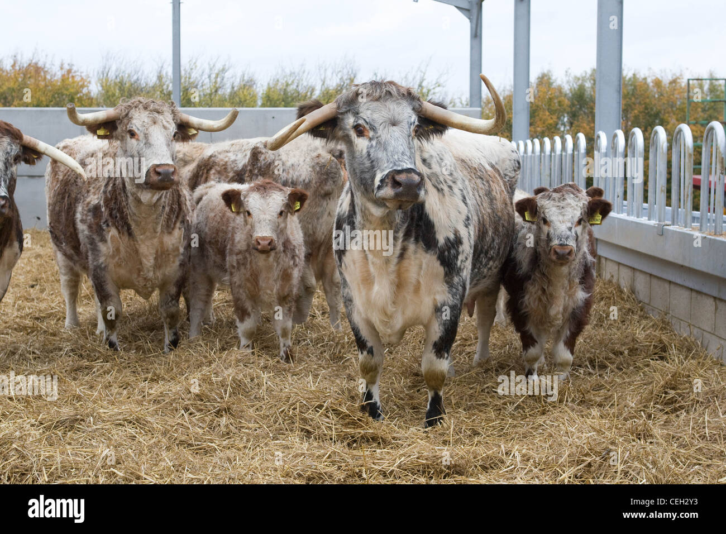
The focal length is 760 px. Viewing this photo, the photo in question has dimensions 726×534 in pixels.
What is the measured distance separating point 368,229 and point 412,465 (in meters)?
1.29

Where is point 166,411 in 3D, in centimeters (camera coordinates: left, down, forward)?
(117, 86, 454)

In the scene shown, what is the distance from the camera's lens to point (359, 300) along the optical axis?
4.32 m

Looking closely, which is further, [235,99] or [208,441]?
[235,99]

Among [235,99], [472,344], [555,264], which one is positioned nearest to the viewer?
[555,264]

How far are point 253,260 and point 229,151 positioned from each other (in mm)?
2465

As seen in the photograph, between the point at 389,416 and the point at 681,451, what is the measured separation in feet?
5.20

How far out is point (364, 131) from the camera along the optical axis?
3967mm

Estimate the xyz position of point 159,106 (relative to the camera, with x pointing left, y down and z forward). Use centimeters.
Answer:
(151, -120, 568)

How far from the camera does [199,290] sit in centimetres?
639

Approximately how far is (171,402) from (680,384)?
125 inches

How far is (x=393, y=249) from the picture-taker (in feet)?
13.6

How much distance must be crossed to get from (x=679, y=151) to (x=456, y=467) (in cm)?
360

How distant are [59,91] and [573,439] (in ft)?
62.4

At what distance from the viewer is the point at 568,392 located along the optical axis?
4.79 m

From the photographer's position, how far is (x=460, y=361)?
19.3 feet

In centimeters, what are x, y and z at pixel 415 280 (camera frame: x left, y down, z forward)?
(-29, 7, 420)

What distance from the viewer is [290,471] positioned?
11.7ft

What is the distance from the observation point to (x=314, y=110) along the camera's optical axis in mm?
4340

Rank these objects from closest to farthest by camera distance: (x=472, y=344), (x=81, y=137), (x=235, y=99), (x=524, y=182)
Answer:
1. (x=472, y=344)
2. (x=81, y=137)
3. (x=524, y=182)
4. (x=235, y=99)

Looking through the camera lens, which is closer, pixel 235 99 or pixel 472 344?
pixel 472 344

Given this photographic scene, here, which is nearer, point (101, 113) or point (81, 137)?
point (101, 113)

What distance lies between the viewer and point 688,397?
4609mm
